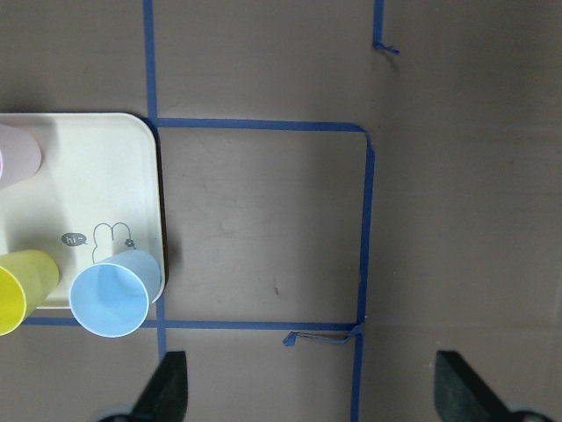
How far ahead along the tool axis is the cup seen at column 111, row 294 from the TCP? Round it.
0.28 meters.
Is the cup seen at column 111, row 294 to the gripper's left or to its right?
Left.
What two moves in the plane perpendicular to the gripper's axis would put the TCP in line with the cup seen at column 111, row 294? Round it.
Left: 0.20 meters; down: 0.06 meters.
